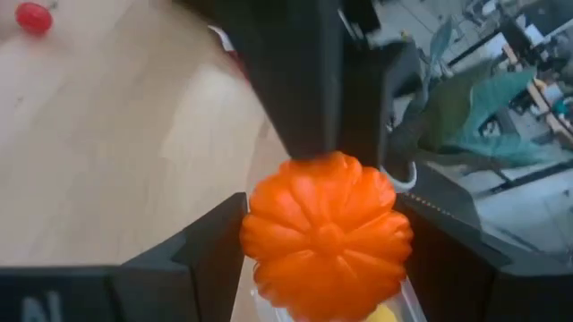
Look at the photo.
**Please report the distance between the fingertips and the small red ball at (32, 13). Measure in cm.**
29.8cm

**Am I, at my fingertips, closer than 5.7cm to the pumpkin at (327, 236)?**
Yes

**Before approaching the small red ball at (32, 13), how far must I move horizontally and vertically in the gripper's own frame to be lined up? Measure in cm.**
Left 22.6cm; up 8.4cm

